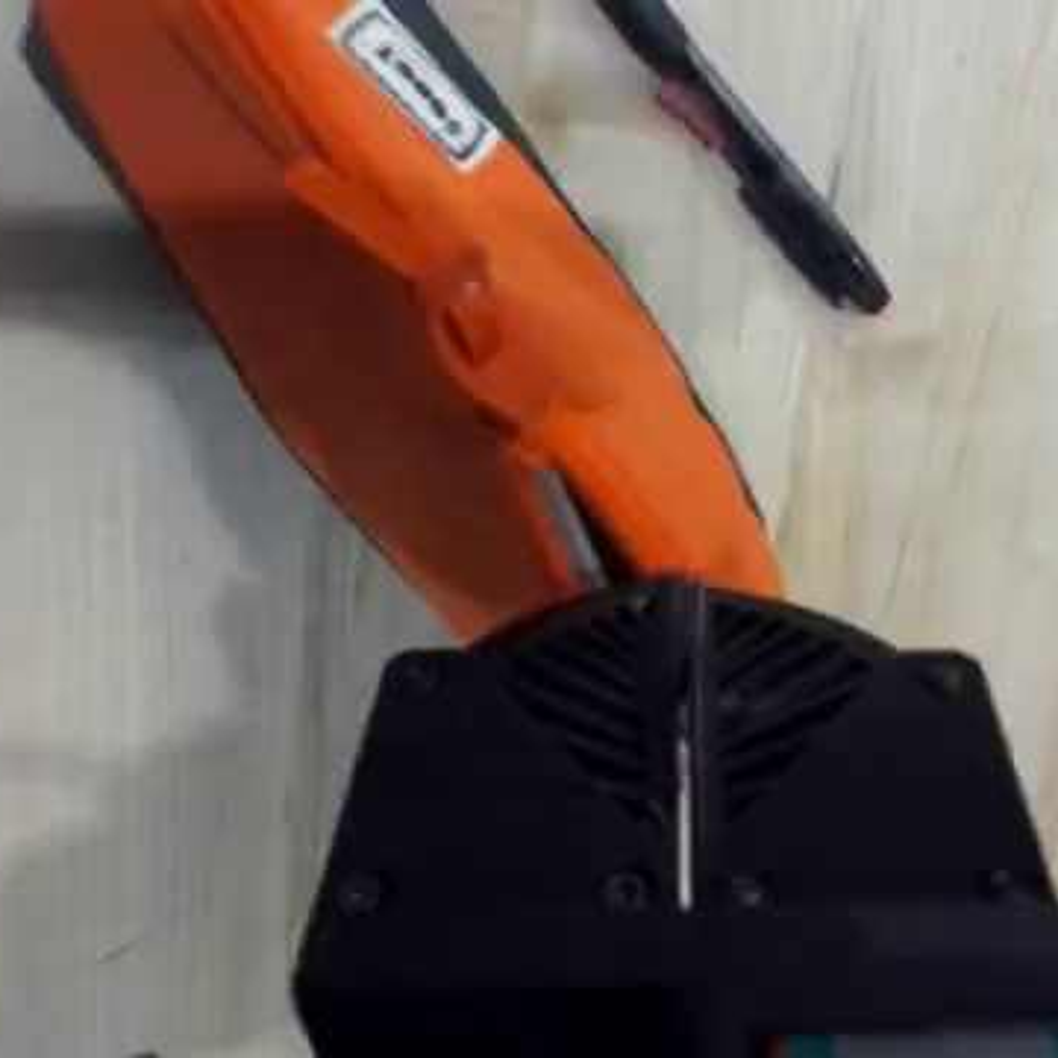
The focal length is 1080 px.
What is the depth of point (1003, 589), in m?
0.372
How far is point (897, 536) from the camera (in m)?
0.349
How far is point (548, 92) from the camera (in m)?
0.270
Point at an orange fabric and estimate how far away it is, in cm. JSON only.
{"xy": [442, 339], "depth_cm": 17.9}
